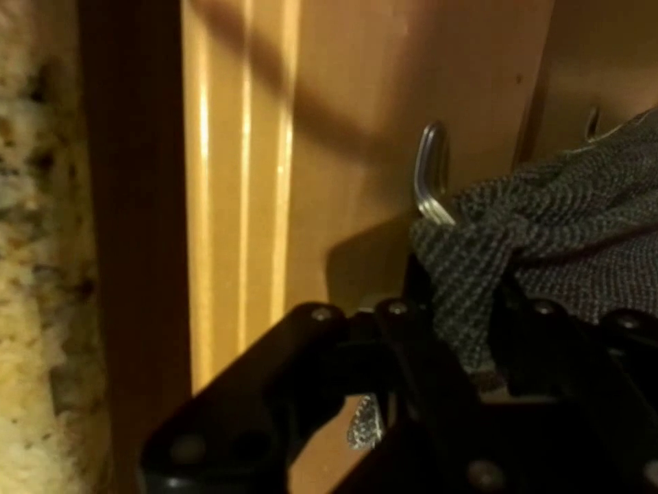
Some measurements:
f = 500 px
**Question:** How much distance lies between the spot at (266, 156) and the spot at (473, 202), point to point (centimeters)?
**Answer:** 8.0

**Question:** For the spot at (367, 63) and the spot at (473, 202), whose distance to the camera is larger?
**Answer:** spot at (473, 202)

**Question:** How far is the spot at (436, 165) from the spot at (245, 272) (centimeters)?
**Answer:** 7.2

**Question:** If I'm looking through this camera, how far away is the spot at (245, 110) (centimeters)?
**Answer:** 12.7

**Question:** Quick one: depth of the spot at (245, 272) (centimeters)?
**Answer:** 14.7

